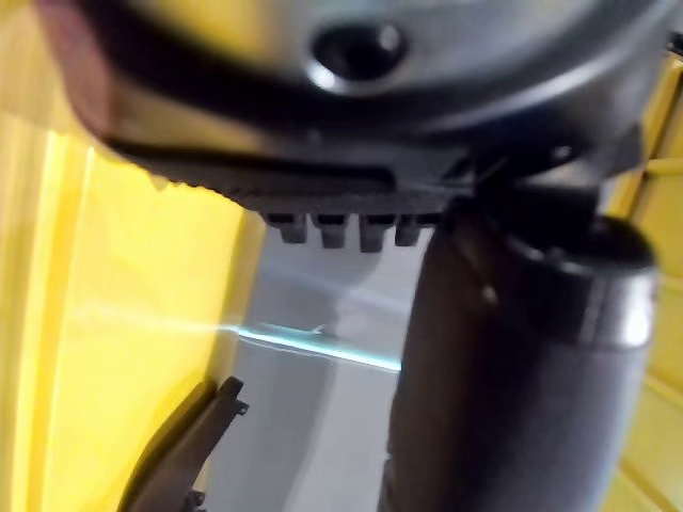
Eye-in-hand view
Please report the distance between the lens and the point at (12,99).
107 mm
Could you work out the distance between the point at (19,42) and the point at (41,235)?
68 mm
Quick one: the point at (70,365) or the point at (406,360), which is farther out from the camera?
The point at (70,365)
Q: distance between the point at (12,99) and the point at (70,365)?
120 mm
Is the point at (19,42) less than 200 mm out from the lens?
Yes
